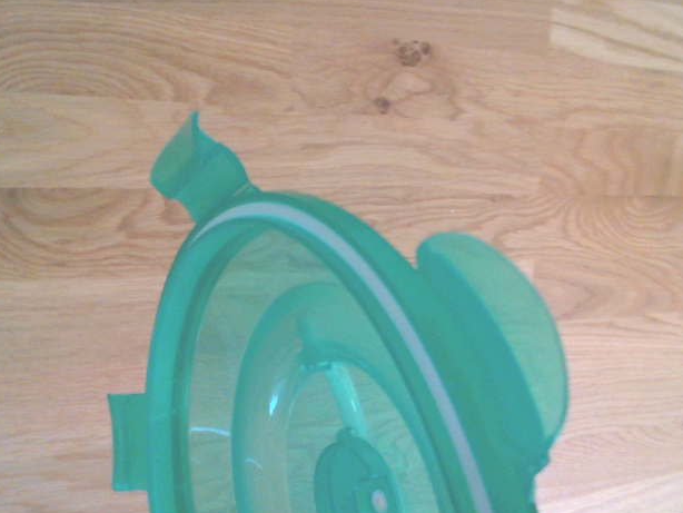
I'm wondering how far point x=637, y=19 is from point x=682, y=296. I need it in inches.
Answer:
10.3 in
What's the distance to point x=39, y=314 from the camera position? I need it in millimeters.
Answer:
383 mm
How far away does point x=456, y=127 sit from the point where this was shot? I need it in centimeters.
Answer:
51.0 cm
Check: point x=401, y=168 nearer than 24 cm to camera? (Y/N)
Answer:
N
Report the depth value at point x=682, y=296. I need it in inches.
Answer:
25.6 in
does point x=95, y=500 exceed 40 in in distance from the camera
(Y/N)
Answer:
N
